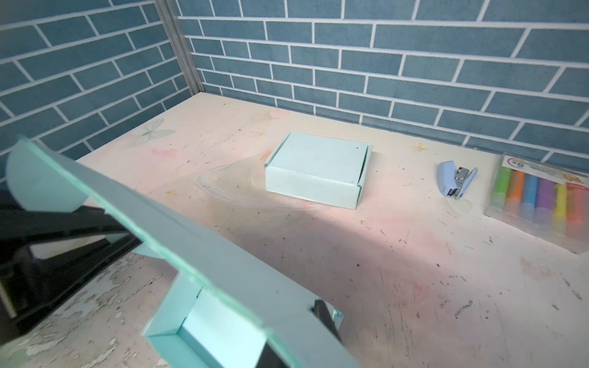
> Could you tell me the width of the closed teal box?
15.6 cm
> Please tell me the depth of the small blue stapler as seen from the camera.
31.6 cm
